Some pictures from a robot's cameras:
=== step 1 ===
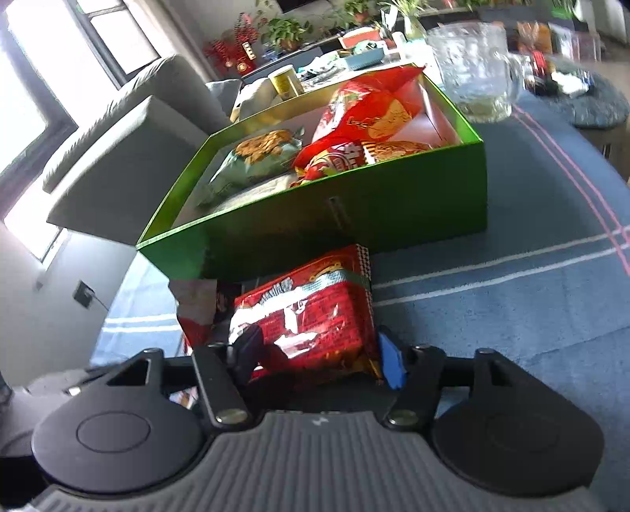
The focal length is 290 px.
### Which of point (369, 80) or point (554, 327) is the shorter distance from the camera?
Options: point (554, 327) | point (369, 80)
point (554, 327)

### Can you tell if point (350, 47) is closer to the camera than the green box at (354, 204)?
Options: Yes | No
No

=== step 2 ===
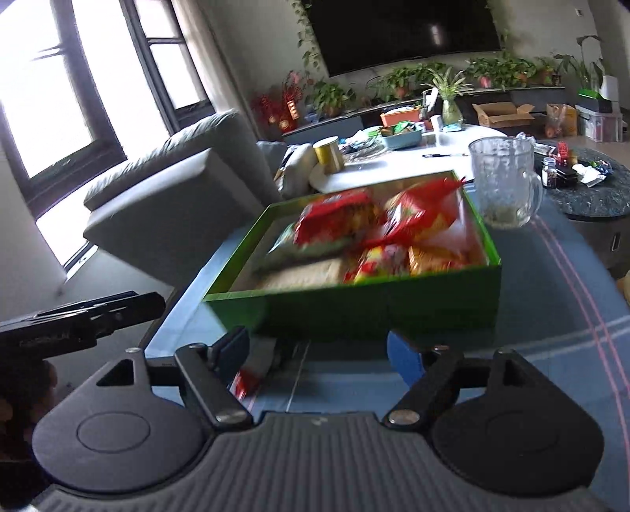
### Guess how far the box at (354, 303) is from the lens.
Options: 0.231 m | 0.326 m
0.231 m

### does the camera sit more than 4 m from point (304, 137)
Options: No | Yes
No

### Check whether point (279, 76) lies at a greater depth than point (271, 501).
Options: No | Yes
Yes

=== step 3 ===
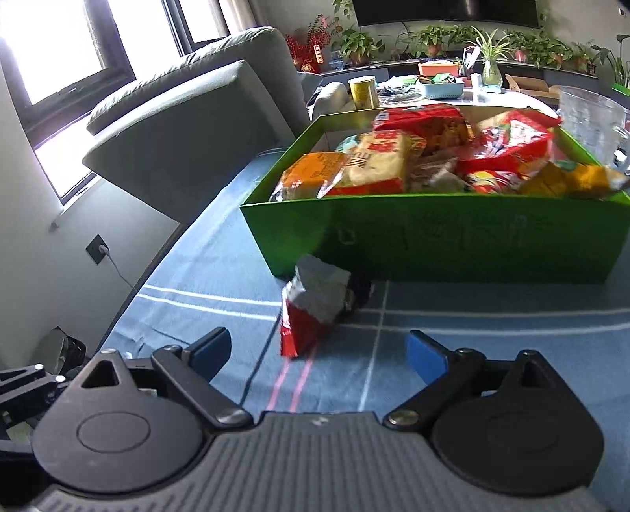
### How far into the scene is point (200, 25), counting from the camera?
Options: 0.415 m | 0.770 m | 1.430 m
1.430 m

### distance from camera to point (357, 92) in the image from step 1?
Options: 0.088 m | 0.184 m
0.184 m

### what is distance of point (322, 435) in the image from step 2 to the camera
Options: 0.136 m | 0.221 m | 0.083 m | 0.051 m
0.051 m

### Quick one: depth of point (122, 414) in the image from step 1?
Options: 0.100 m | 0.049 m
0.049 m

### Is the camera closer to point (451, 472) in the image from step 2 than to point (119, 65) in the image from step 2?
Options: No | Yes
Yes

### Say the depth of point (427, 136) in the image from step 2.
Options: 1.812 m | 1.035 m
1.035 m

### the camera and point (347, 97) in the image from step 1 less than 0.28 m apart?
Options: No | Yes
Yes

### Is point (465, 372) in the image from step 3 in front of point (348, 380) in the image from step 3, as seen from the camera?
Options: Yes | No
Yes

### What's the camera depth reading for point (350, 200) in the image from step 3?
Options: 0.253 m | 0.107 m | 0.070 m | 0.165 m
0.165 m

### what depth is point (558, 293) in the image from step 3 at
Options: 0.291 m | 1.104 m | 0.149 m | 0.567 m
0.149 m

